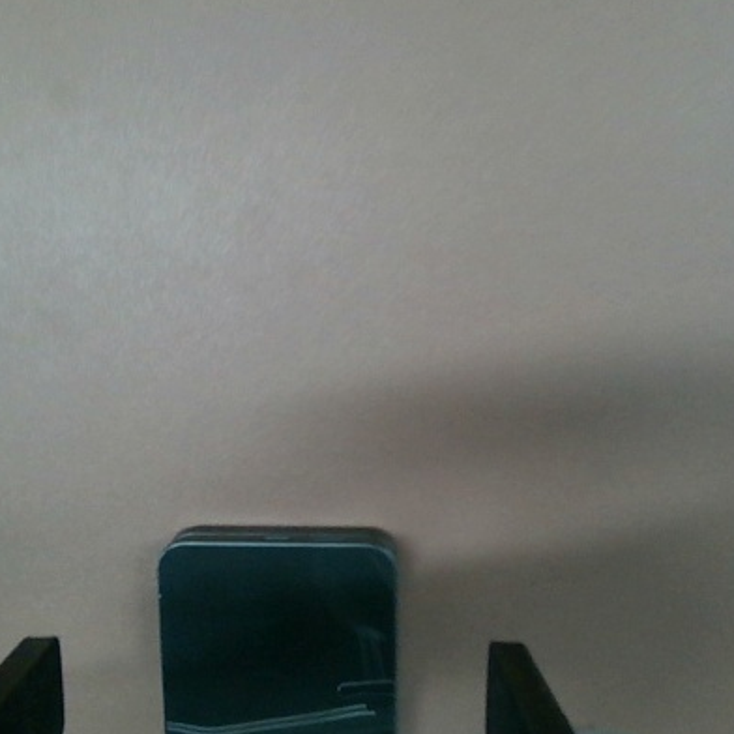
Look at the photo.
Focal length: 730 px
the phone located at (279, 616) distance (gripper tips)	52 millimeters.
